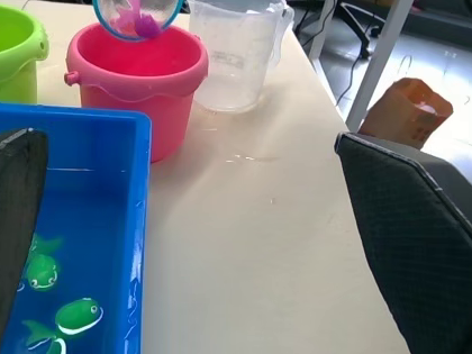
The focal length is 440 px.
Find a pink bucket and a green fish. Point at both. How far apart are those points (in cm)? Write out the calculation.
Pink bucket: at (147, 88), depth ≈ 32.5 cm
Green fish: at (76, 317), depth ≈ 23.3 cm
Difference in the image plane ≈ 13.2 cm
Depth difference = 32.5 - 23.3 = 9.2 cm
Distance = sqrt(difference in the image plane^2 + depth difference^2) = sqrt(13.2^2 + 9.2^2) = 16.1 cm
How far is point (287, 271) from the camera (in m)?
0.301
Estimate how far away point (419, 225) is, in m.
0.070
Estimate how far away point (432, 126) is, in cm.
129.8
